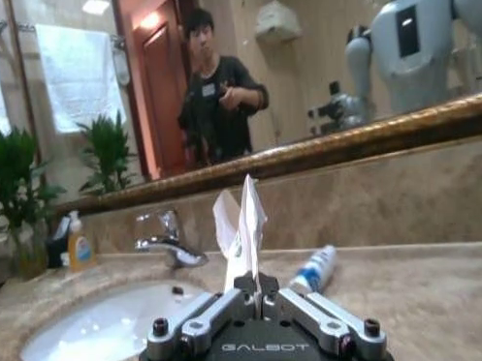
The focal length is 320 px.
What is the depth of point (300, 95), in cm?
298.9
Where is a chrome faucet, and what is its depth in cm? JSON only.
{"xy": [184, 257], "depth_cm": 81.1}
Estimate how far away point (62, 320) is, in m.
0.779
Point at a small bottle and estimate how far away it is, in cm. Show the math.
Pixel: (311, 278)
Edges: (307, 263), (328, 280)
Apparent span = √((328 − 307)² + (280 − 263)²) = 27 px
Actual span ≈ 4.1 cm
Distance from the camera = focal length × actual span / apparent span = 320 × 4.1 / 27 = 48.6 cm
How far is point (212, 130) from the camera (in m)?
1.882
